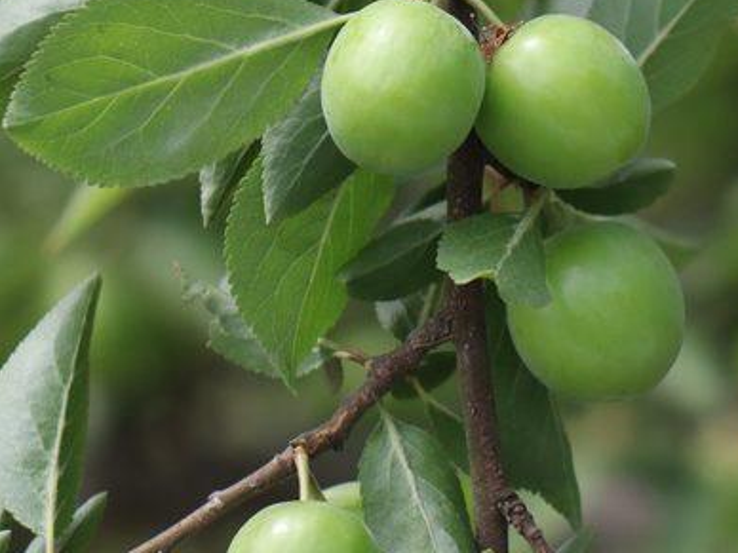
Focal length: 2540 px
Question: Not the length, the width: how wide is the green plum @ (x=402, y=86) (centimetres)?
Answer: 3.0 cm

Question: Depth estimate for the green leaf @ (x=164, y=76), please. Measure in centimetres.
Answer: 44.4 cm

